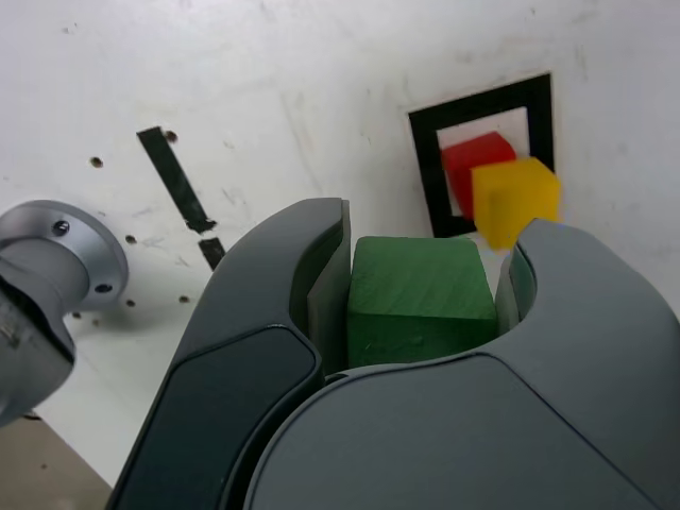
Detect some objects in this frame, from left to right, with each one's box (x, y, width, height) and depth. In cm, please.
red cube: [442, 132, 74, 88]; 27.3 cm
yellow cube: [472, 157, 88, 92]; 23.2 cm

